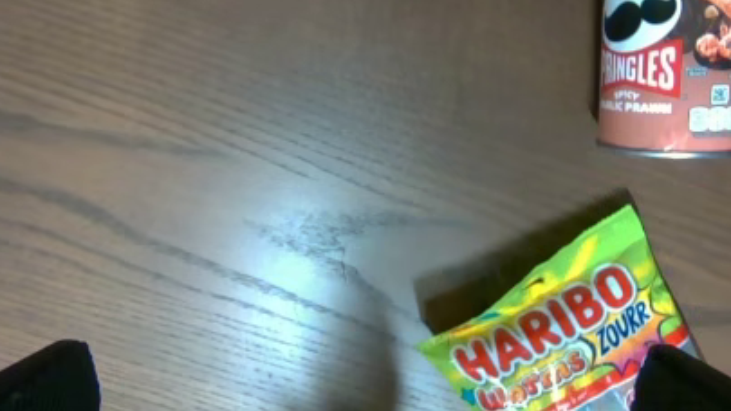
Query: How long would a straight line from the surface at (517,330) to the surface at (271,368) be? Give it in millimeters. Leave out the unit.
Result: 152
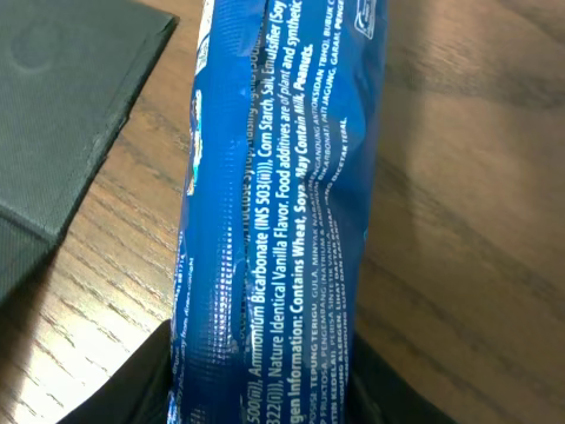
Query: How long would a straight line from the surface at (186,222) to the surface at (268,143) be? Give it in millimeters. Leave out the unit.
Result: 24
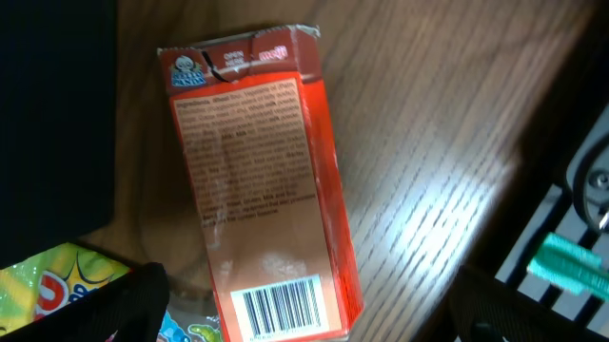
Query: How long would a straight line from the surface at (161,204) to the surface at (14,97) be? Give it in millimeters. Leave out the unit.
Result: 88
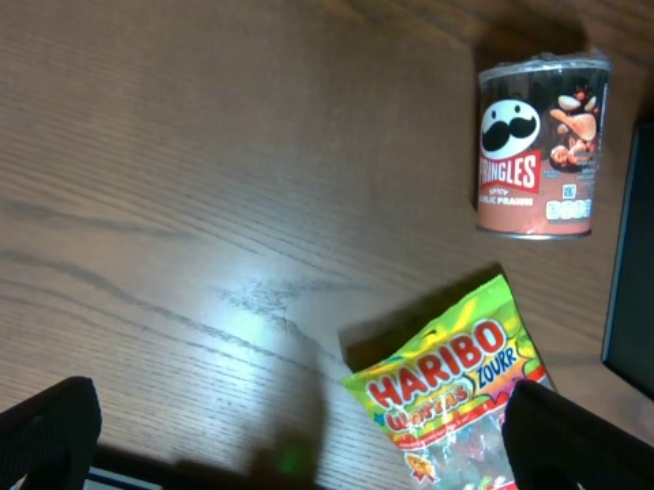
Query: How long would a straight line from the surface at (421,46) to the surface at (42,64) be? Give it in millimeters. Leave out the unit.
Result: 274
